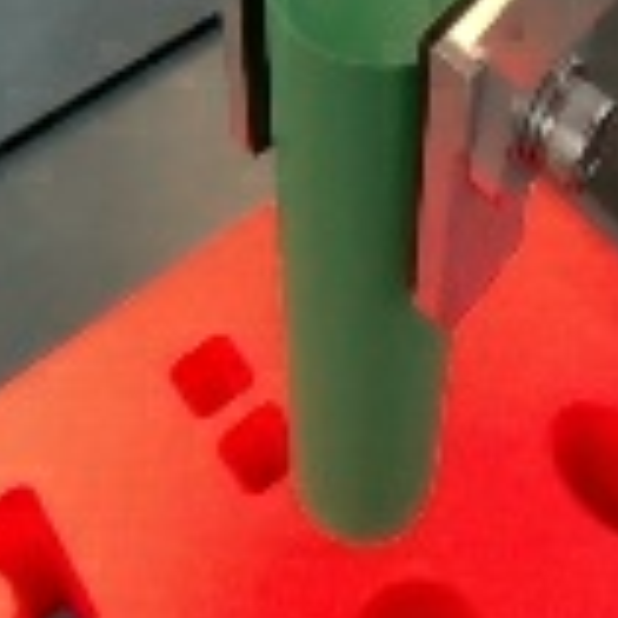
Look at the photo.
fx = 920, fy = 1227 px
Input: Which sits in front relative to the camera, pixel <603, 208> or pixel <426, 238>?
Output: Pixel <426, 238>
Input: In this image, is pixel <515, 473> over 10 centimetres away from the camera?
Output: Yes
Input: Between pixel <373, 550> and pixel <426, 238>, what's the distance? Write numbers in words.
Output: Eleven centimetres
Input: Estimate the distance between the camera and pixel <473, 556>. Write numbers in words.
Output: Twenty-three centimetres
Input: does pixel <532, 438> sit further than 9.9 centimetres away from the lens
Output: Yes
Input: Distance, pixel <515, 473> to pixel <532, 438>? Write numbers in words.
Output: One centimetre
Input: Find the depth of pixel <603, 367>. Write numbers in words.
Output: Twenty-six centimetres
